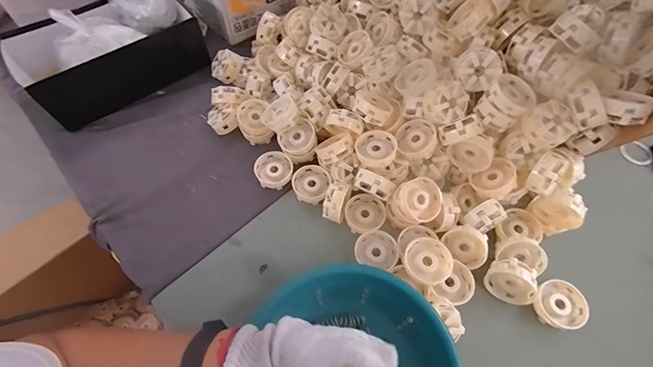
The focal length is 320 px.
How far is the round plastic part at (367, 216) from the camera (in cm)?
54.2
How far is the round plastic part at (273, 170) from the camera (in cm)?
58.1
